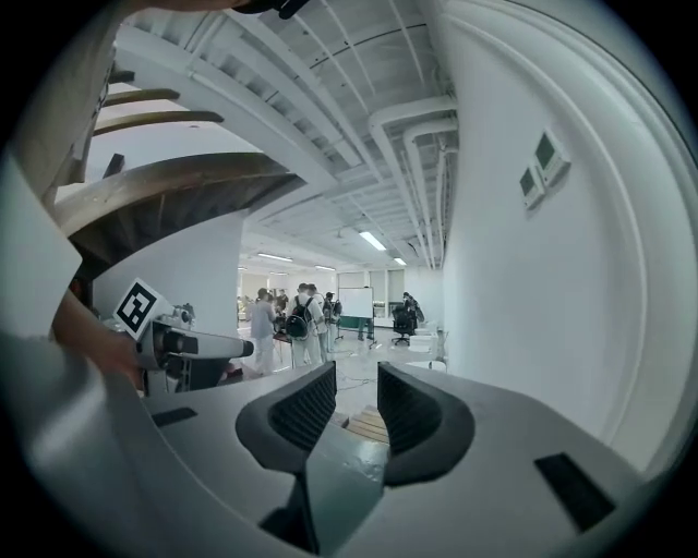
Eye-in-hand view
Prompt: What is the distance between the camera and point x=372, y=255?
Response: 4.08 m

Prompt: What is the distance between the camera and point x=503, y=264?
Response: 0.50 m

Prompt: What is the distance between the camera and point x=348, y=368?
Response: 3.06 m

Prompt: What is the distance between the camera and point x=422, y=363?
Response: 2.29 m

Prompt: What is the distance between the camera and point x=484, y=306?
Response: 0.76 m

